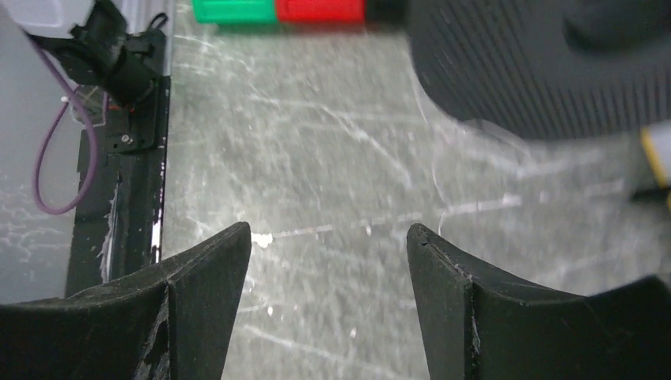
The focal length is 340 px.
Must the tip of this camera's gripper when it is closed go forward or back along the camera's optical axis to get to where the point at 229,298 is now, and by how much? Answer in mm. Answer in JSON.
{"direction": "back", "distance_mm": 28}

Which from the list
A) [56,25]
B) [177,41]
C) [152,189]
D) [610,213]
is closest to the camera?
[56,25]

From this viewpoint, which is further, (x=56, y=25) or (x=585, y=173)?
(x=585, y=173)

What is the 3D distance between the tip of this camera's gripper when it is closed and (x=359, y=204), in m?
0.260

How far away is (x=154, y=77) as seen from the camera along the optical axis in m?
0.485

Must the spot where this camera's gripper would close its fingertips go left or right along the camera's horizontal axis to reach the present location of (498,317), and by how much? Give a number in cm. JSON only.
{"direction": "right", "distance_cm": 3.5}

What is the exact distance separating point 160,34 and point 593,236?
2.086 feet

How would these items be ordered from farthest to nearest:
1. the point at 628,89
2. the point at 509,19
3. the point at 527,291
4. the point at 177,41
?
the point at 177,41
the point at 628,89
the point at 509,19
the point at 527,291

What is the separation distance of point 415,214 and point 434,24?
0.260 metres

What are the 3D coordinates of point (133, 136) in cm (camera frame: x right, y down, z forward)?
(-28.3, -7.0, 46.3)

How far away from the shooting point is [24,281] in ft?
1.392

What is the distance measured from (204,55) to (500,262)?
19.17 inches

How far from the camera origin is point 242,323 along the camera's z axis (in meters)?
0.382

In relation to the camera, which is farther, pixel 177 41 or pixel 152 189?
pixel 177 41

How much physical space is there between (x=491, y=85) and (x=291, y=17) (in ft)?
1.197

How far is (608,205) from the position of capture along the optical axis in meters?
0.375

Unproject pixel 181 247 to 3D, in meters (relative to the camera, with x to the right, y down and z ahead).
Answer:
(-0.196, 0.072, 0.418)

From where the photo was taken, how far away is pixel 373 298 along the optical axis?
37.4 cm

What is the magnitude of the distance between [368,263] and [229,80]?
1.049ft

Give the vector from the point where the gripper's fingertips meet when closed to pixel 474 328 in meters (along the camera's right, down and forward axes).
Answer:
(0.035, 0.012, -0.075)

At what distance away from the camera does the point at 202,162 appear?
0.451m

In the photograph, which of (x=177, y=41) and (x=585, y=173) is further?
(x=177, y=41)

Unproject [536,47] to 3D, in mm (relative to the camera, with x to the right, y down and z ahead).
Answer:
(96, -69, 168)

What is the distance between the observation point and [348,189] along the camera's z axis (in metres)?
0.416

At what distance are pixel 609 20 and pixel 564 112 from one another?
0.168 feet

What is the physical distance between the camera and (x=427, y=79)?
0.617 feet

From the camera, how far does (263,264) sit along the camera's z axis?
1.311 feet
